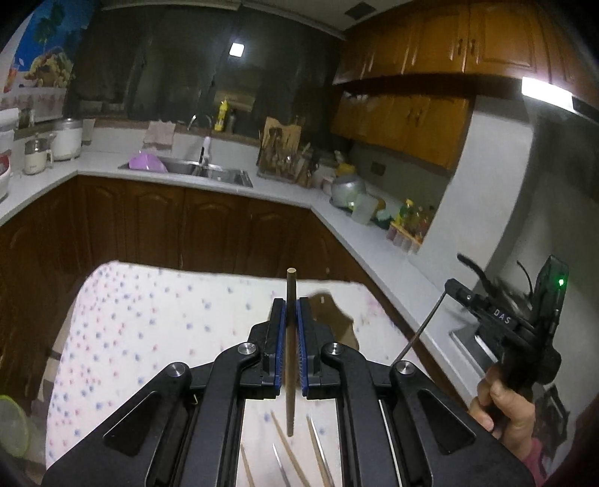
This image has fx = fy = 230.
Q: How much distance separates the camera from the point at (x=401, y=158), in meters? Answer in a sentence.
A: The z-distance from the camera to the point at (x=401, y=158) is 1.380m.
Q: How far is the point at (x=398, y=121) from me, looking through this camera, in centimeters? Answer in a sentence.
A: The point at (x=398, y=121) lies at roughly 104.4cm from the camera.
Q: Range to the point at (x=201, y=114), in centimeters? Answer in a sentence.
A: In this image, the depth of the point at (x=201, y=114) is roughly 141.8cm.
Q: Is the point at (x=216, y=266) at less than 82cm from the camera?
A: no
